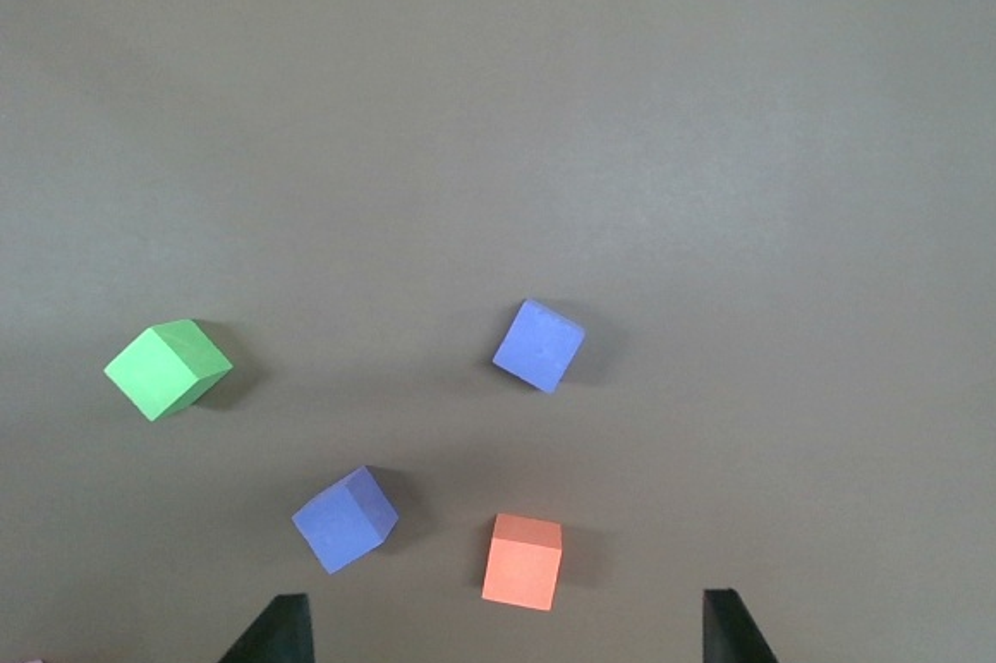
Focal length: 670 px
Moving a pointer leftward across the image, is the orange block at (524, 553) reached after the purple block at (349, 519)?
No
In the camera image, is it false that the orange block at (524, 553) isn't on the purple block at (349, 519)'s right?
Yes
